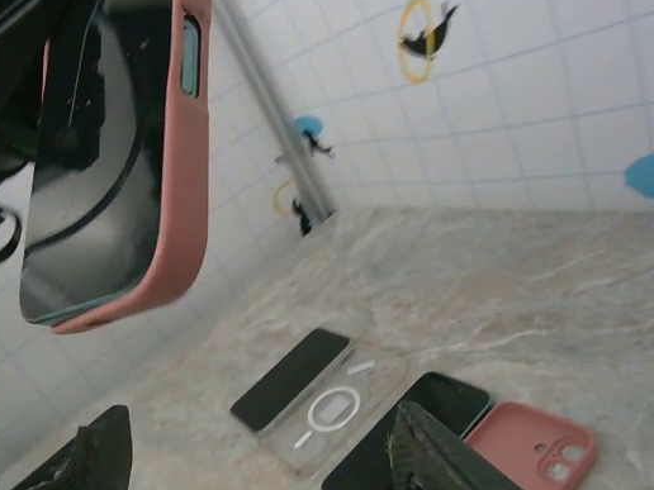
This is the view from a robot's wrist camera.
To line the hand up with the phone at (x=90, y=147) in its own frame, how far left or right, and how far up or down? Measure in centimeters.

4.3 cm to the left, then 4.2 cm up

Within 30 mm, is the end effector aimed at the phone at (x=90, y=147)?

no

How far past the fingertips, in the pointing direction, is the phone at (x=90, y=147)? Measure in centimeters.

5.1 cm

